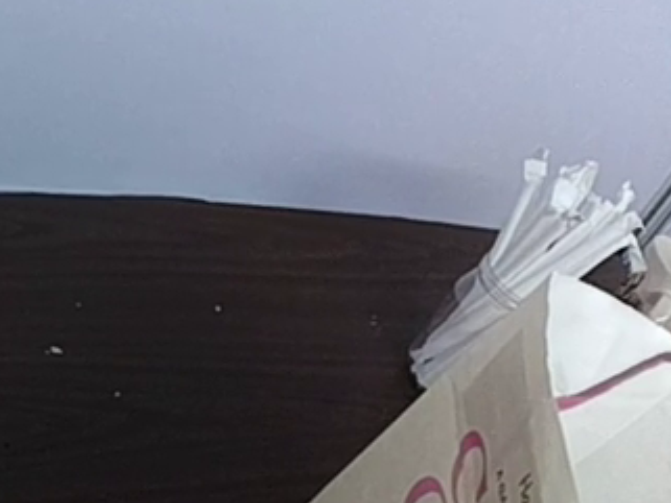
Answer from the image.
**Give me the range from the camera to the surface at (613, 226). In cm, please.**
47.5 cm

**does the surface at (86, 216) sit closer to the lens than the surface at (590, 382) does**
nope

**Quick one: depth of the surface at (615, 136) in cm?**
80.5 cm

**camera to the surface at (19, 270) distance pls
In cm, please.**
49.8 cm

